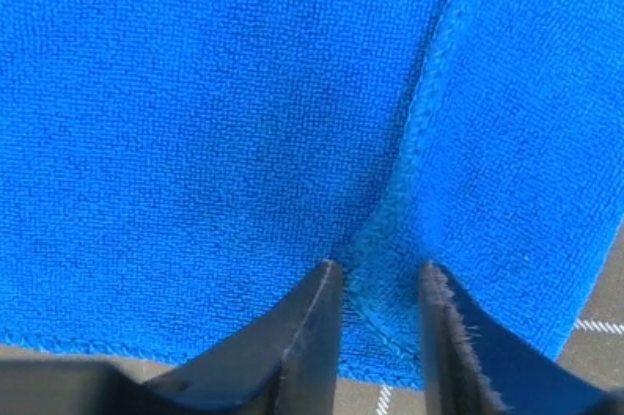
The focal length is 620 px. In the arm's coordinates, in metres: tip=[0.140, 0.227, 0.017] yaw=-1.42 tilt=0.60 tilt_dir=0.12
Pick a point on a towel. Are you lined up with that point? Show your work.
Towel: at (200, 69)
Where the gripper would land, going straight down: (378, 278)
Offset right in the picture ≈ -0.041 m
Offset up in the picture ≈ 0.051 m
Picture right, in the arm's axes = (cos(yaw), sin(yaw)) = (cos(-1.42), sin(-1.42)) = (0.150, -0.989)
Picture up, in the arm's axes = (-sin(yaw), cos(yaw)) = (0.989, 0.150)
Move = offset right × picture right + offset up × picture up = -0.041 × (0.150, -0.989) + 0.051 × (0.989, 0.150) = (0.044, 0.048) m
Target = tip + move = (0.140, 0.227) + (0.044, 0.048) = (0.184, 0.275) m
Distance to move = √(0.044² + 0.048²) = 0.065 m
Lined up (within 0.02 m)? 0.065 ≥ 0.02, so no
